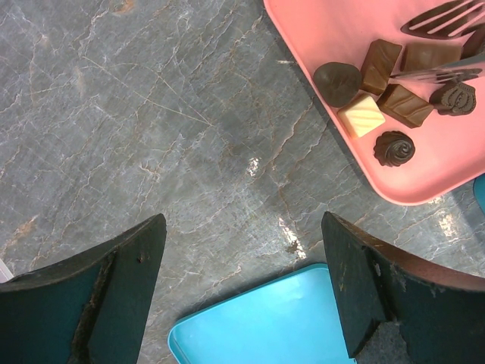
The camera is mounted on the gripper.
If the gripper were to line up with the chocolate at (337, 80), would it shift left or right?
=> Right
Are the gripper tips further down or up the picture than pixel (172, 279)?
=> Up
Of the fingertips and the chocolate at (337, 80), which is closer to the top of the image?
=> The chocolate at (337, 80)
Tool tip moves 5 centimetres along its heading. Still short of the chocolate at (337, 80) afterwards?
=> Yes
